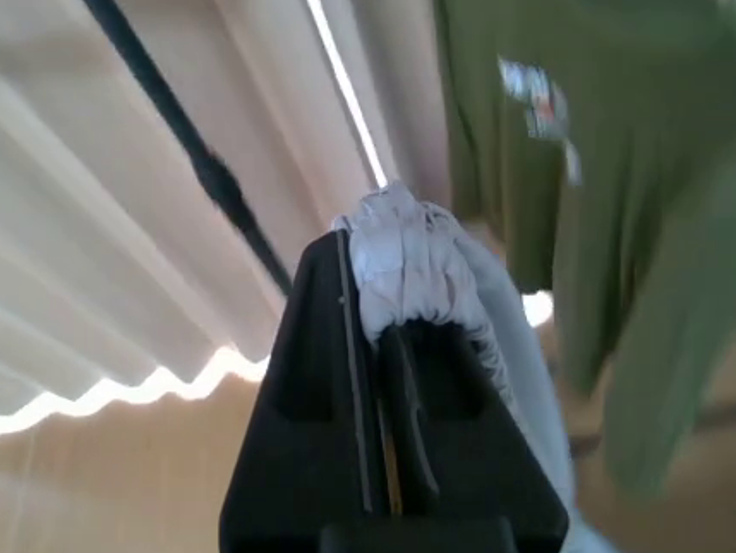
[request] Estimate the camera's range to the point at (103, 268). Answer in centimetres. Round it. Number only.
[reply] 97
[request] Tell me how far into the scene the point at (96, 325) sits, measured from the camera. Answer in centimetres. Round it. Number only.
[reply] 111
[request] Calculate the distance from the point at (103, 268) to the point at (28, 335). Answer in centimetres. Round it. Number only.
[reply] 31
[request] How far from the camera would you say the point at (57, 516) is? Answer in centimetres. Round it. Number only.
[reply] 135
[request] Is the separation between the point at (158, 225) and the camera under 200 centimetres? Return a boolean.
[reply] True
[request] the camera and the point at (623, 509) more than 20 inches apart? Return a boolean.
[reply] True
